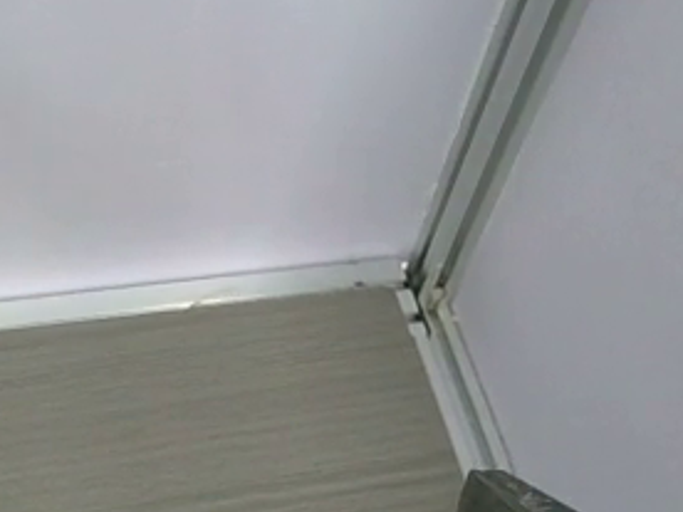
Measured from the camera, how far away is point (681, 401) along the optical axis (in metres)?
0.47

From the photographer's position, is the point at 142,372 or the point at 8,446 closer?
the point at 8,446

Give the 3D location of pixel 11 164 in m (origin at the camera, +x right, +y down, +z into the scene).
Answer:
(-0.193, -0.054, 0.555)

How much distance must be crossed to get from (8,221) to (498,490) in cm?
51.1

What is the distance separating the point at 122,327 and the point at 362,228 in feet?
0.59

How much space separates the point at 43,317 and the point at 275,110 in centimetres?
20.9

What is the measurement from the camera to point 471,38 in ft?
1.91

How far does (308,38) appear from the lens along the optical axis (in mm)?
549

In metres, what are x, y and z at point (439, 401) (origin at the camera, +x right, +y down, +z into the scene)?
(0.063, 0.097, 0.647)

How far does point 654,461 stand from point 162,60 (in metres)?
0.33

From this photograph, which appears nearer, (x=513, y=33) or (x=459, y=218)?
(x=513, y=33)

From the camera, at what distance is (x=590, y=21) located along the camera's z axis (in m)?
0.52

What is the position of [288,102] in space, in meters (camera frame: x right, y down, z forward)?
(-0.033, -0.088, 0.581)

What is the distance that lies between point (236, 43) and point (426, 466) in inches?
11.03

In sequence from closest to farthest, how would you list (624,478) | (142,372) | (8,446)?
(624,478) < (8,446) < (142,372)

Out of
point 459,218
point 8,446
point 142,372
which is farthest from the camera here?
point 459,218

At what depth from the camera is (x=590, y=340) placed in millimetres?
537

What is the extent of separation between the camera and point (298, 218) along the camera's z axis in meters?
0.67

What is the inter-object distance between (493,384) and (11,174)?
1.088ft

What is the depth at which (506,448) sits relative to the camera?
62.9 centimetres

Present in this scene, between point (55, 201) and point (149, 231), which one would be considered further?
point (149, 231)

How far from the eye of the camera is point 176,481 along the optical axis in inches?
22.54

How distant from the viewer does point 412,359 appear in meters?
0.66
